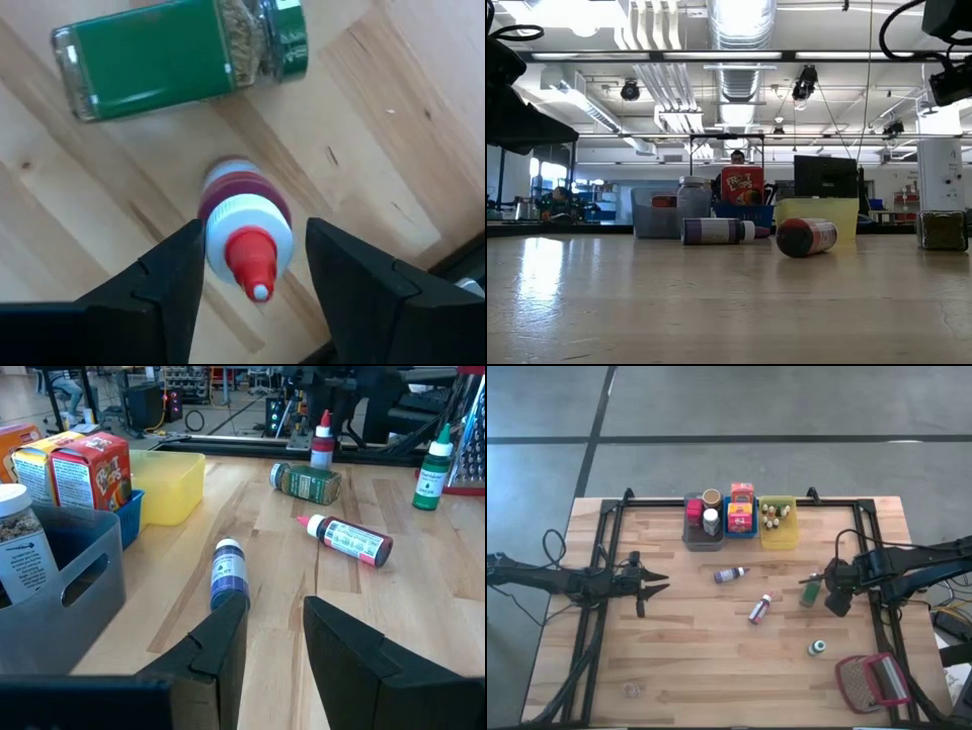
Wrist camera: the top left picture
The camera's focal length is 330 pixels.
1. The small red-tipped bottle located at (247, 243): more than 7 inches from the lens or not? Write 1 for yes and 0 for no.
0
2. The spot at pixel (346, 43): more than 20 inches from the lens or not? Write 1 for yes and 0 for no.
0
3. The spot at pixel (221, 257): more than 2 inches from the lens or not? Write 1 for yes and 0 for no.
1
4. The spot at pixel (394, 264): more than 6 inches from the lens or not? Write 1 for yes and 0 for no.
0
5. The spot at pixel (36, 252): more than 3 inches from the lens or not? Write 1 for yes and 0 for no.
1
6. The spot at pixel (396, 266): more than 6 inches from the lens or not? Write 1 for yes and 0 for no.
0
